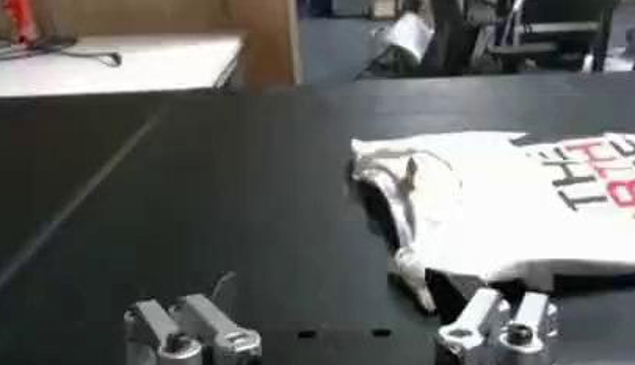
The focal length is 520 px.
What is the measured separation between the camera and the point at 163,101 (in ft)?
2.46

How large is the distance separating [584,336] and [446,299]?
0.08m

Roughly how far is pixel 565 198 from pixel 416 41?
11.307 feet

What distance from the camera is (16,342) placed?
1.017 feet

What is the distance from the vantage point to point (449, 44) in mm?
1802

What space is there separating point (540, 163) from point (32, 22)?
4.530 feet

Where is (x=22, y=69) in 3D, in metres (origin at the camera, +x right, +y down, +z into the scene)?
(-0.611, -0.234, 1.047)

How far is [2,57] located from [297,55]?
0.68 meters

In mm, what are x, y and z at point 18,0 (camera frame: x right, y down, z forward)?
(-773, -469, 1294)

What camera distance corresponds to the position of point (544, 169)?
41.1 cm

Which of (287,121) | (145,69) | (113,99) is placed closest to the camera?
(287,121)

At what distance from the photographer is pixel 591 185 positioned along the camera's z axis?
1.300 feet

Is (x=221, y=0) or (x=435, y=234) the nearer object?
(x=435, y=234)

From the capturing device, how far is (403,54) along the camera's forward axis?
3.70 metres

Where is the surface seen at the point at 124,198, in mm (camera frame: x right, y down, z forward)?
(-180, 14, 479)

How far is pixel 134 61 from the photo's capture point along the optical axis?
41.83 inches

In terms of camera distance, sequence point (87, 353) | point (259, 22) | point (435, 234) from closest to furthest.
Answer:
point (87, 353), point (435, 234), point (259, 22)

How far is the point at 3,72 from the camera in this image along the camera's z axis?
1027 mm

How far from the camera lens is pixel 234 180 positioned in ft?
1.64

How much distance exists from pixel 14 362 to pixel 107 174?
0.26 meters

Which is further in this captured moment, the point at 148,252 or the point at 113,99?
the point at 113,99

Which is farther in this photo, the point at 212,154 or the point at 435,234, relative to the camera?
the point at 212,154

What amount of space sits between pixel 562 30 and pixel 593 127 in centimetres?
362.0
